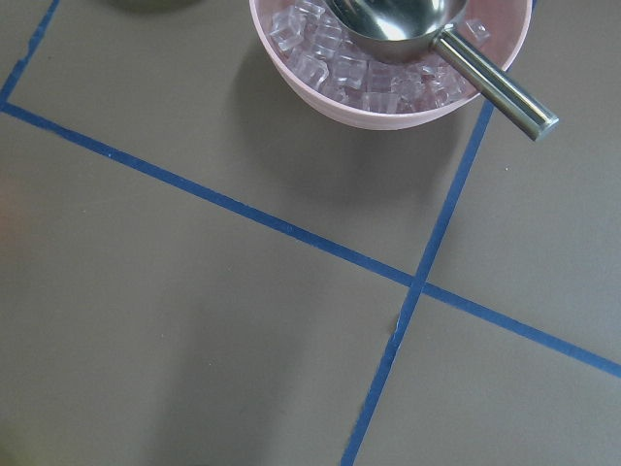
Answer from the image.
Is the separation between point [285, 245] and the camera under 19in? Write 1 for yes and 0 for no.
1

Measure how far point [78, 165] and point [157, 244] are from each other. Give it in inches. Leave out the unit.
3.9

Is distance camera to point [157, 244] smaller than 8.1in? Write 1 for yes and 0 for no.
0

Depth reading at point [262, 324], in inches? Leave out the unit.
14.7

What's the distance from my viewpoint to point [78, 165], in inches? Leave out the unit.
15.4

